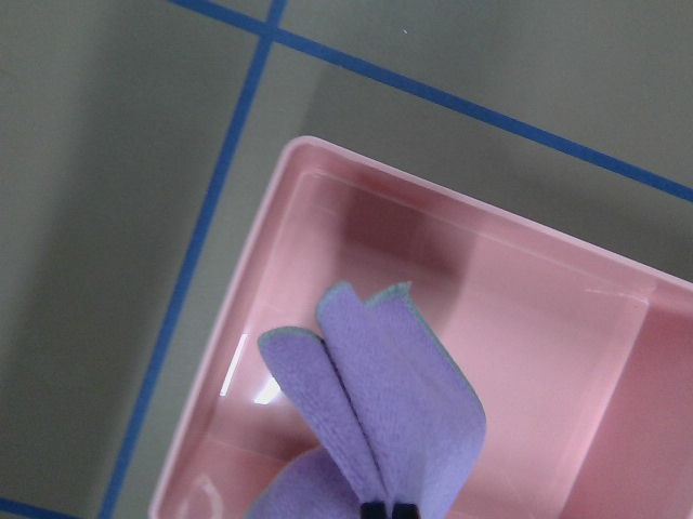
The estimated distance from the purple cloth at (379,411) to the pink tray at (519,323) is 9.4 inches.
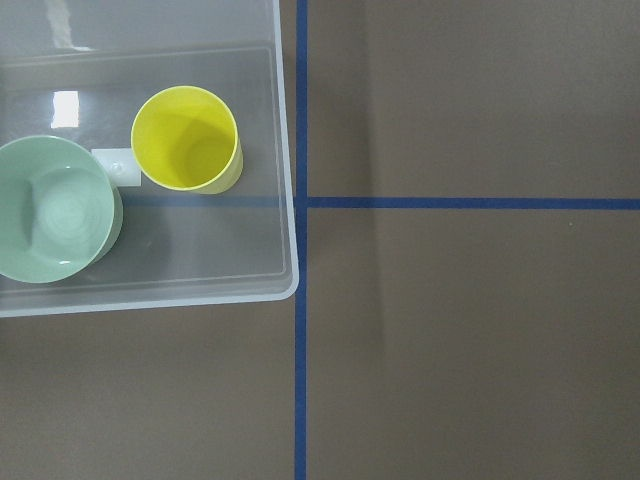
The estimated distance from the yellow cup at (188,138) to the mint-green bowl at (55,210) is 5.2 inches.
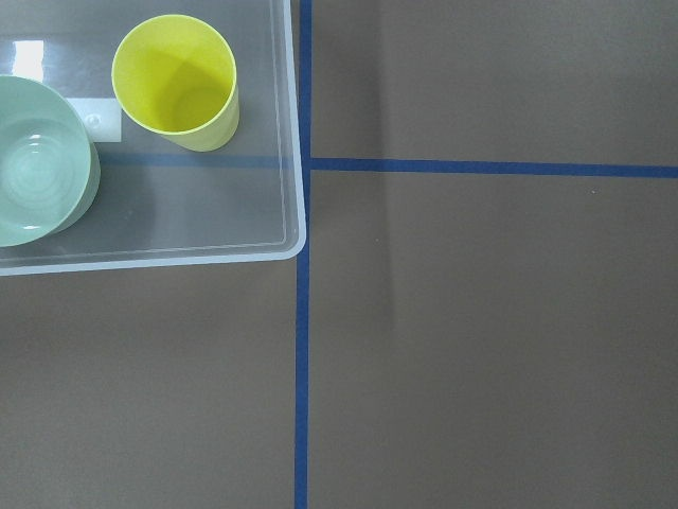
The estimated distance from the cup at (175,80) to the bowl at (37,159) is 4.9 inches.
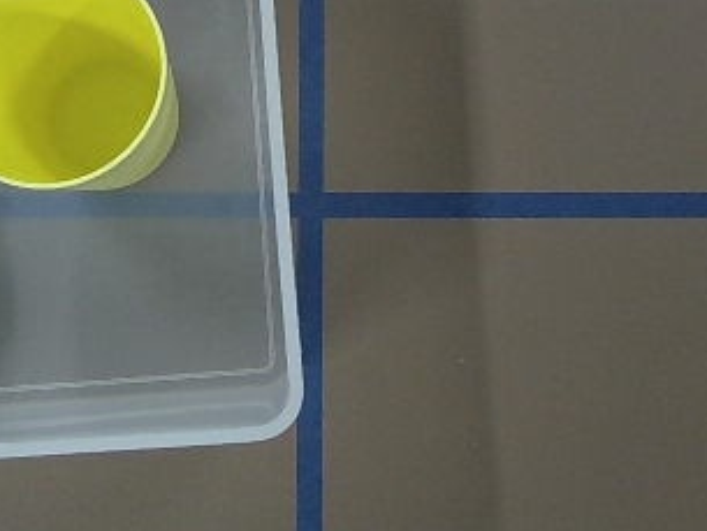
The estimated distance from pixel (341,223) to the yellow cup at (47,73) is 5.0 inches.
